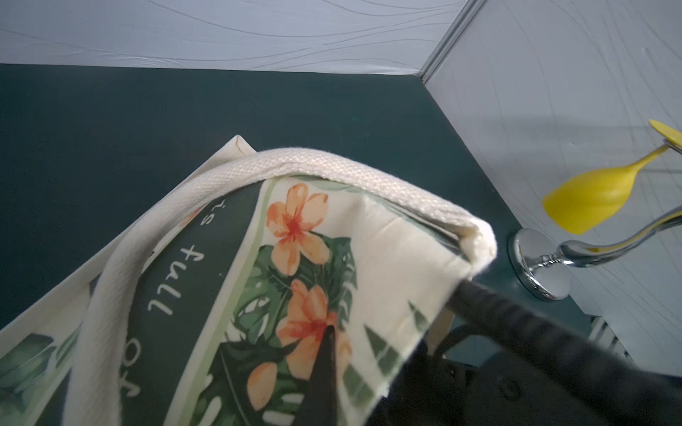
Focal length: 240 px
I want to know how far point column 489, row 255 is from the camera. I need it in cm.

8.5 cm, roughly.

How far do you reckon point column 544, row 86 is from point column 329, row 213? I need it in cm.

roughly 64.8 cm

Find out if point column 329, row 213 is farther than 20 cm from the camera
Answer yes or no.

No.

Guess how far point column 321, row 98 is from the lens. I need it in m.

The camera is 0.513 m from point column 321, row 98.

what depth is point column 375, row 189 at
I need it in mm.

Close to 108 mm.

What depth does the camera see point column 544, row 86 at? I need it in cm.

51.1 cm, roughly.

